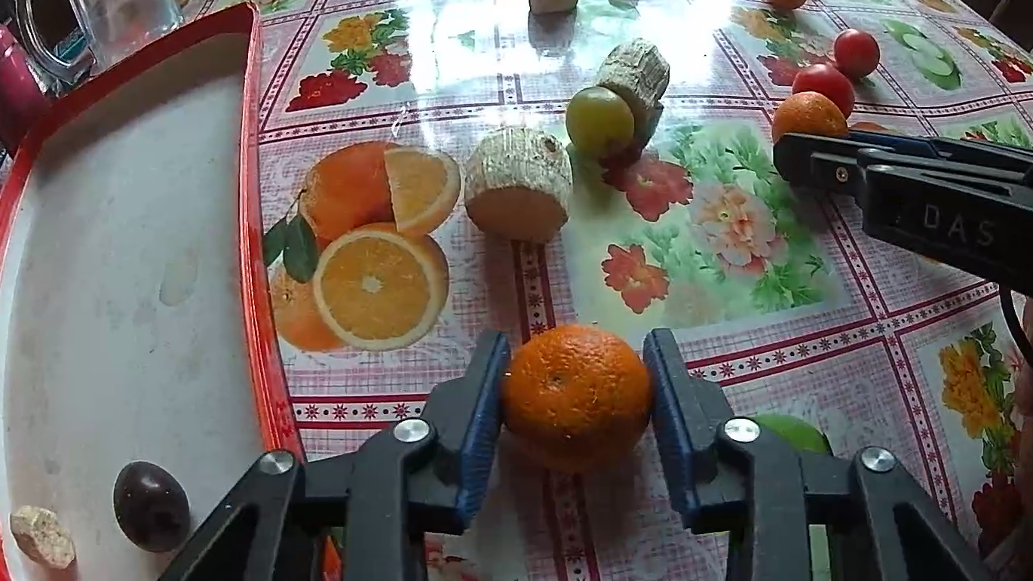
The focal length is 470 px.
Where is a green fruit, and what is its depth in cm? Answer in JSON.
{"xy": [599, 123], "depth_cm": 16.6}
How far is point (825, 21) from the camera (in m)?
0.289
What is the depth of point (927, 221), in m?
0.089
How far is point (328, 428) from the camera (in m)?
0.111
